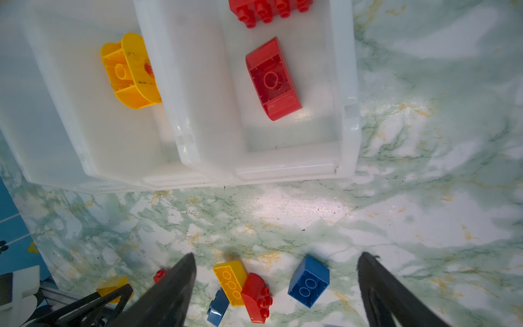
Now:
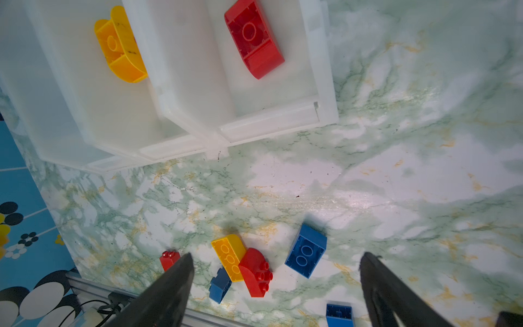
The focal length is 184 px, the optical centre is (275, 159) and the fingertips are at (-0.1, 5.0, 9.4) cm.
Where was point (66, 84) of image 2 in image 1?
[69, 115]
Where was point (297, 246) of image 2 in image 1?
[302, 279]
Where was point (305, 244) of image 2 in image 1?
[309, 277]
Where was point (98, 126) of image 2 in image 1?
[102, 158]
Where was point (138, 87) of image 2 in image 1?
[143, 113]
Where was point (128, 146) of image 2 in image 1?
[131, 175]
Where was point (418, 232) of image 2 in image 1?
[413, 270]
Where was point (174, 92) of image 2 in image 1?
[196, 145]
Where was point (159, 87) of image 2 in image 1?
[180, 136]
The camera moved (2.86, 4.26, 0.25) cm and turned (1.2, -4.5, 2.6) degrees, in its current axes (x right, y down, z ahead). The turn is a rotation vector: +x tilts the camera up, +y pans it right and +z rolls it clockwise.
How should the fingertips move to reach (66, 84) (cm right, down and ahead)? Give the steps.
Match in image 1: (69, 115)
Lens distortion: small
With the camera's turn undone = (69, 115) rotated by (-1.2, 4.5, -2.6) degrees = (98, 131)
Parallax in y = 131 − 84 = 47 px
Pixels from centre = 131 − 159 = -28 px
Depth = (focal length × move down − pixels from centre × move ahead) / parallax = (184 × 4.26 − (-28) × 0.25) / 47 = (783.84 − (-7)) / 47 = 790.84 / 47 = 16.8 cm
Right of the camera ≈ -19.3 cm
Down from the camera ≈ -6.5 cm
From the fingertips = (right, down, depth) − fingertips = (-19.3, -6.5, 16.8) − (-0.1, 5.0, 9.4) = (-19.2, -11.5, 7.4) cm
Between the fingers? no
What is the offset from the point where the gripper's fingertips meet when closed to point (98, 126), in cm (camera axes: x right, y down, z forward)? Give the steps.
Match in image 1: (102, 158)
Lens distortion: small
With the camera's turn undone = (102, 158) rotated by (-1.2, 4.5, -2.6) degrees = (128, 169)
Parallax in y = 169 − 126 = 43 px
Pixels from centre = 169 − 159 = 10 px
Depth = (focal length × move down − pixels from centre × move ahead) / parallax = (184 × 4.26 − 10 × 0.25) / 43 = (783.84 − 2.5) / 43 = 781.34 / 43 = 18.2 cm
Right of the camera ≈ -17.7 cm
Down from the camera ≈ -3.1 cm
From the fingertips = (right, down, depth) − fingertips = (-17.7, -3.1, 18.2) − (-0.1, 5.0, 9.4) = (-17.6, -8.1, 8.8) cm
Between the fingers? no
